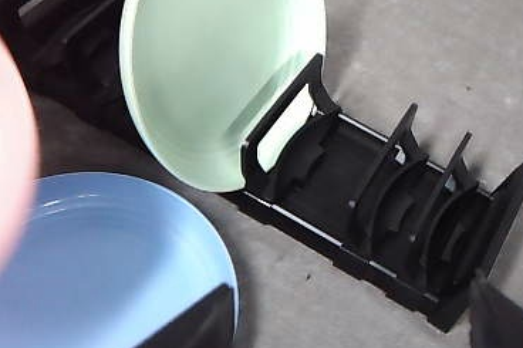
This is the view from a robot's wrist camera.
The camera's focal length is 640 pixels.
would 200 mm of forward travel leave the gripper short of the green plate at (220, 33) yes
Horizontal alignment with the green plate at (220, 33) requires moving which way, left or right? left
